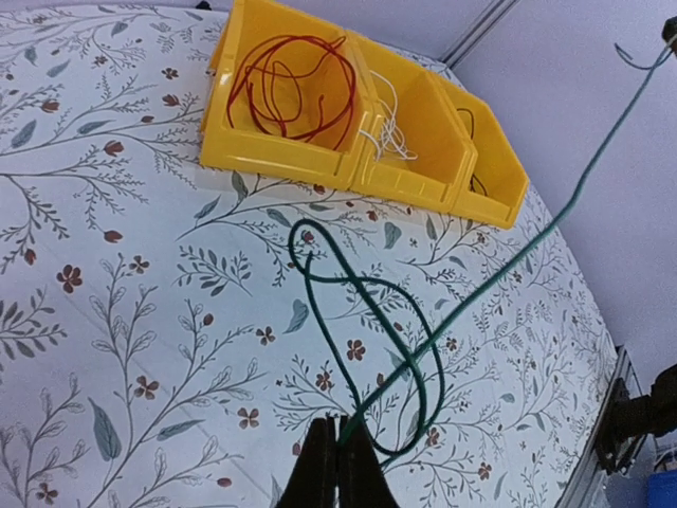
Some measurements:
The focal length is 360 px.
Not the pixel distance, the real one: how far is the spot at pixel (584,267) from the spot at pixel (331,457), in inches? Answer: 28.8
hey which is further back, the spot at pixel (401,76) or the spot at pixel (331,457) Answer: spot at pixel (401,76)
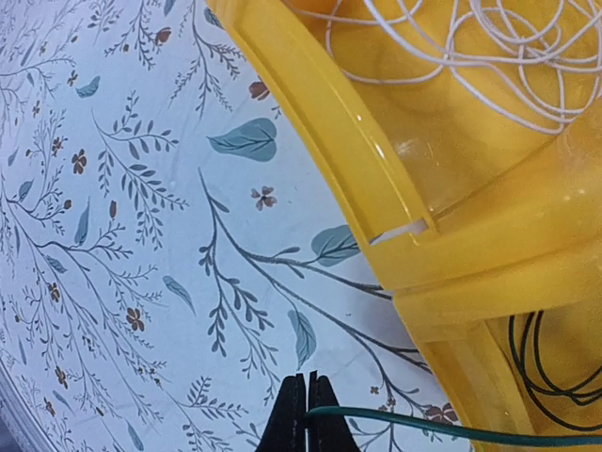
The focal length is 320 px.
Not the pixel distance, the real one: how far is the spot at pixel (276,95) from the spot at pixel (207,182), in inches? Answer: 2.4
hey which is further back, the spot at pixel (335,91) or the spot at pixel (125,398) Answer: spot at pixel (125,398)
